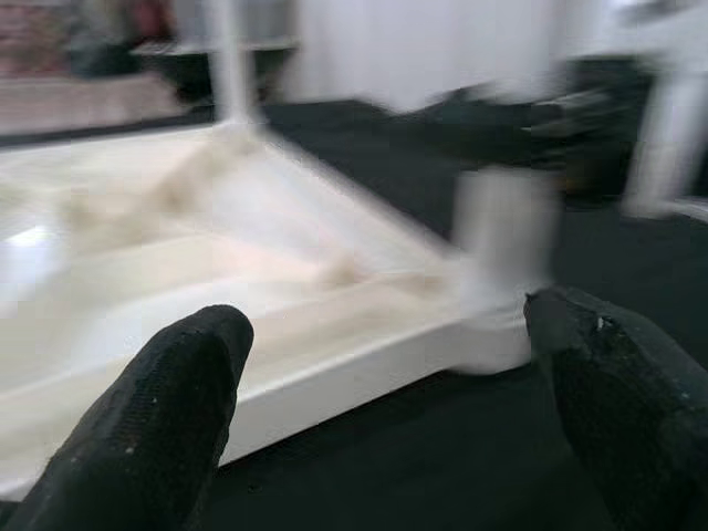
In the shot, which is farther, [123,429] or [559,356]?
[559,356]

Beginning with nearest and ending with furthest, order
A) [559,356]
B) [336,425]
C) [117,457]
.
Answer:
1. [117,457]
2. [559,356]
3. [336,425]

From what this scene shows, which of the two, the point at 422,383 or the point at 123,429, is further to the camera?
the point at 422,383

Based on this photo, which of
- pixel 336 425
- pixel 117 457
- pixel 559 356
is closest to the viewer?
pixel 117 457

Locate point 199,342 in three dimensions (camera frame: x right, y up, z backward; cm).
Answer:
(-2.8, -1.3, -7.9)

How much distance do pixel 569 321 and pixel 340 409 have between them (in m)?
0.144

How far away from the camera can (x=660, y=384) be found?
0.207 ft

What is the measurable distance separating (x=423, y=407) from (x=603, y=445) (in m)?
0.151

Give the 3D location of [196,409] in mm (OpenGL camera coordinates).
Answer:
(-26, -23, -71)

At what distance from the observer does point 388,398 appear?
222 millimetres

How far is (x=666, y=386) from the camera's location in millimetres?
63

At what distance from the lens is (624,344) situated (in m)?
0.070

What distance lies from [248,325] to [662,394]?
3.16 inches

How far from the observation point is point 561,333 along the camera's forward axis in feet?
0.279

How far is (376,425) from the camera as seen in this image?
8.24 inches

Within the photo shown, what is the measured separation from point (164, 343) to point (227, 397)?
0.016 m

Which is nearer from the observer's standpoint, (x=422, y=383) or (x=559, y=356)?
(x=559, y=356)

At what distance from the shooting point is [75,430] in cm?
6.6

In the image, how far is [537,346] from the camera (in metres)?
0.095

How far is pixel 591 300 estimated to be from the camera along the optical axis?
8.2 centimetres

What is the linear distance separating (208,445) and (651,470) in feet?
0.221

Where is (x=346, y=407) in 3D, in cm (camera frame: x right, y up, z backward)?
(-0.5, -6.5, -20.9)
